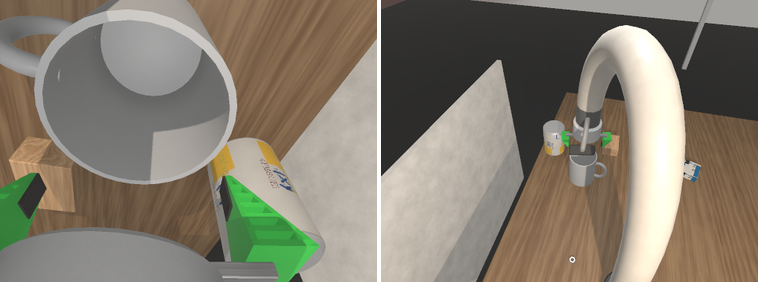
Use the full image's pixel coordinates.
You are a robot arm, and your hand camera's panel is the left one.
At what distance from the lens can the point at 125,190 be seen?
0.280 metres

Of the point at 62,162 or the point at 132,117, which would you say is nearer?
the point at 132,117

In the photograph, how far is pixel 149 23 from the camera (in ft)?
0.521

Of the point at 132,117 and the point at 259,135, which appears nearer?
the point at 132,117

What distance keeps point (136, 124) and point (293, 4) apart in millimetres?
141

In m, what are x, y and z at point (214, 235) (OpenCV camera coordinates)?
(0.042, 0.153, 0.363)

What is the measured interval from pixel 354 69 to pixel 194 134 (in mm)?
625

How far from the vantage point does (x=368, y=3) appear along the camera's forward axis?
0.553 feet

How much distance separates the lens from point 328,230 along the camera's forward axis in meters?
0.560

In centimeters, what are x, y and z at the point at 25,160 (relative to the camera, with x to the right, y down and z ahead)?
(-15.0, 1.8, 19.2)

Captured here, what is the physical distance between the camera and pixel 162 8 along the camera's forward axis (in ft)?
0.266

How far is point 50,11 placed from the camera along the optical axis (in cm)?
15.1

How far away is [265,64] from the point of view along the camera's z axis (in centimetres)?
19.0

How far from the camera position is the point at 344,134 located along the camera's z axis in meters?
0.571

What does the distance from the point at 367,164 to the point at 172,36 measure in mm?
534

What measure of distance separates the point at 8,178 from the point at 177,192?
208 millimetres
